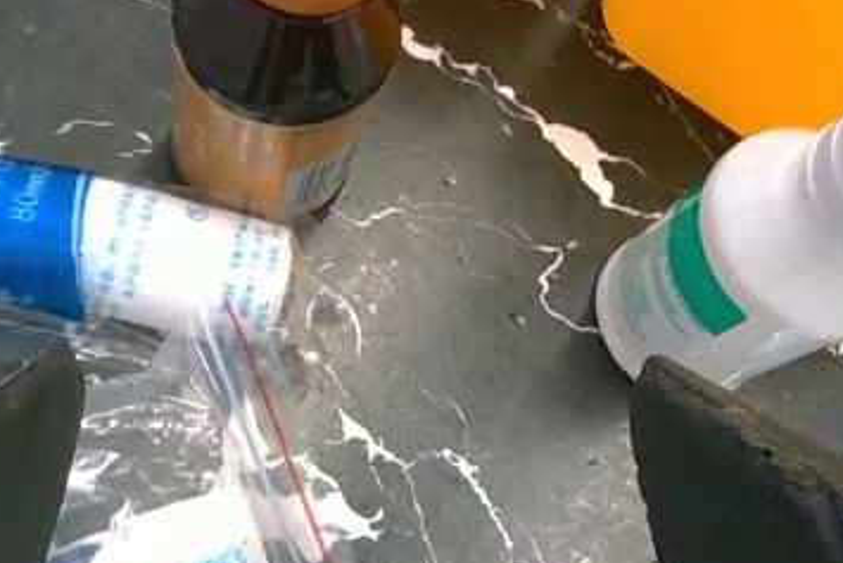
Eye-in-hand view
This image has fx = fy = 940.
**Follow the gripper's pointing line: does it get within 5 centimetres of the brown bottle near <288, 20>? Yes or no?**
Yes

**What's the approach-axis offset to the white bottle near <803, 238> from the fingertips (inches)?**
1.3 inches

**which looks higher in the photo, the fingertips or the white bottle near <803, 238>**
The white bottle near <803, 238>

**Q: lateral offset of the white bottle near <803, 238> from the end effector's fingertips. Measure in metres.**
0.083 metres right

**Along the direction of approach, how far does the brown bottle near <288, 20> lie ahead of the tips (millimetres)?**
53 millimetres

